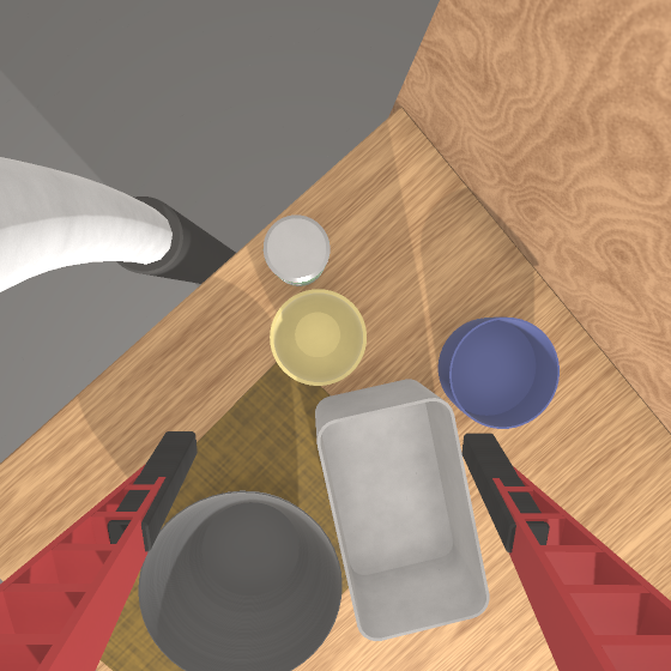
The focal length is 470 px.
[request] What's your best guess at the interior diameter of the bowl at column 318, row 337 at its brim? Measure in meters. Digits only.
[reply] 0.102
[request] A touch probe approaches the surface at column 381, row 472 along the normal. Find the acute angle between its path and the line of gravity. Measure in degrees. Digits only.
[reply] 0
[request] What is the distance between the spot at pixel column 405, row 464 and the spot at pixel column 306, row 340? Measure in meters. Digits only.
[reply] 0.204
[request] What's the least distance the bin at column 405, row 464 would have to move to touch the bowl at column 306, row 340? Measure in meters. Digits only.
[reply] 0.024
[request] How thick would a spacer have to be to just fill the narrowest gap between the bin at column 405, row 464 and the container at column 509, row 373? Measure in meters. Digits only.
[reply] 0.020
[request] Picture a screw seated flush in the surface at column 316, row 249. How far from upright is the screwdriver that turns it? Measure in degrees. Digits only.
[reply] 0
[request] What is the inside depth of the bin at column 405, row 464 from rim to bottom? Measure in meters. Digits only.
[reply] 0.115
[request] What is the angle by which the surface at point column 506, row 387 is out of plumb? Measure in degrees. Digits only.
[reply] 90
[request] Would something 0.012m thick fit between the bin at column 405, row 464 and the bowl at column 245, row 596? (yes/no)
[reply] No.
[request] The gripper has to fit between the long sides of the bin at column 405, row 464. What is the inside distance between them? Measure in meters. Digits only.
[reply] 0.137
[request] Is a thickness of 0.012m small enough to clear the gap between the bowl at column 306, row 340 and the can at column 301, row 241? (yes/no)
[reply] No.
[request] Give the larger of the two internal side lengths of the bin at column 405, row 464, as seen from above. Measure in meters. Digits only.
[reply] 0.237
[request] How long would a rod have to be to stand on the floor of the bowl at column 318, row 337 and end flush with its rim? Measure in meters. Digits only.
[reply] 0.049
